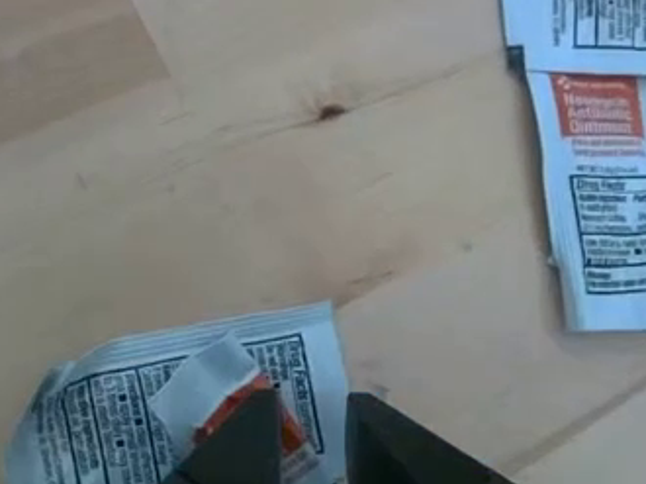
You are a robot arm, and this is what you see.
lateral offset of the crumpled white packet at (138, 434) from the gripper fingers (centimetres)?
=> Left 2.9cm
